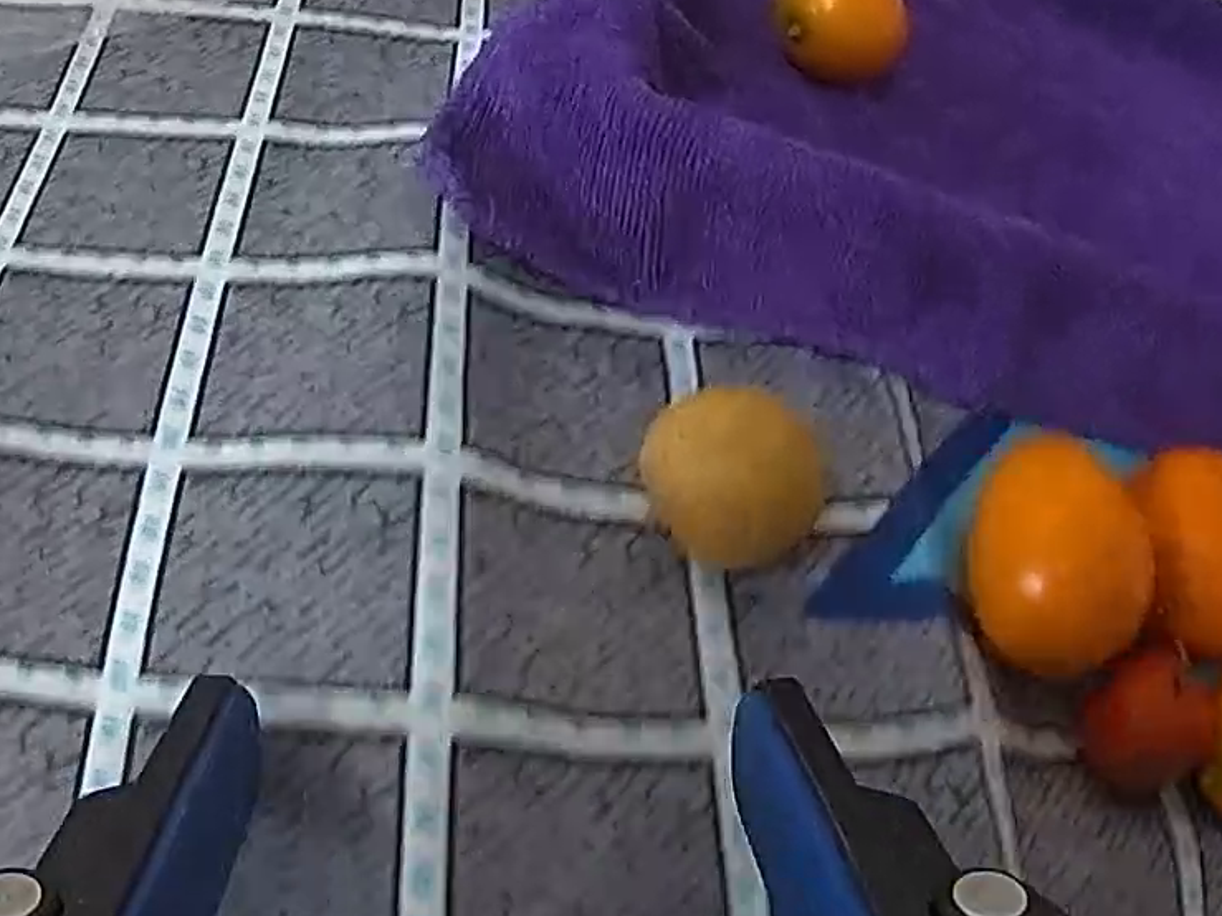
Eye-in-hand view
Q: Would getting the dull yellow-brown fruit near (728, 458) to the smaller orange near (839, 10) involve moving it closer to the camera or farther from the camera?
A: Farther.
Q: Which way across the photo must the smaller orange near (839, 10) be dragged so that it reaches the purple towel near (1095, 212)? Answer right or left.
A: Right.
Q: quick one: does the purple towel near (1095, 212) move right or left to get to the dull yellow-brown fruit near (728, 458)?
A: Left.
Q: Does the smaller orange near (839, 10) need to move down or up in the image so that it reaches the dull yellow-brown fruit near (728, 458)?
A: Down.
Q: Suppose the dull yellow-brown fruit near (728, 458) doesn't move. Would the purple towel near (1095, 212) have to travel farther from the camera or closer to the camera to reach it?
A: Closer.
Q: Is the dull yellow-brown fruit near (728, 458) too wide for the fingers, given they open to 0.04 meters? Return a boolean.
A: False
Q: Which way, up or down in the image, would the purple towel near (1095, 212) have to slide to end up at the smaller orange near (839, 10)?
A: Up.
